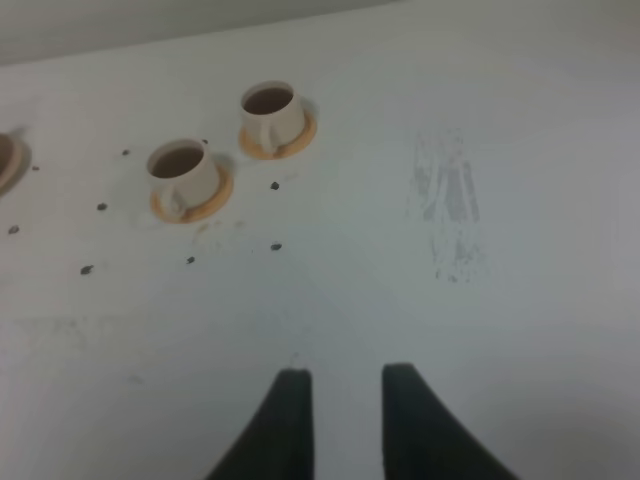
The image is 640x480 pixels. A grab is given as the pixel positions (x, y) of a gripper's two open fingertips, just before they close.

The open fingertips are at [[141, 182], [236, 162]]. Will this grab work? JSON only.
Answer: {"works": true}

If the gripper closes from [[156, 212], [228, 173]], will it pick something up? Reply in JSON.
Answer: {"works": true}

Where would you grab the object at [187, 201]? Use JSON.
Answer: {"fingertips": [[145, 202], [228, 165]]}

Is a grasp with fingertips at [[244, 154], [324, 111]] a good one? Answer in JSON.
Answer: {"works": true}

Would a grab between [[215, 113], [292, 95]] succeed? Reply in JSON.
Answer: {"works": false, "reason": "slips"}

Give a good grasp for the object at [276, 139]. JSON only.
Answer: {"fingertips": [[235, 135], [315, 111]]}

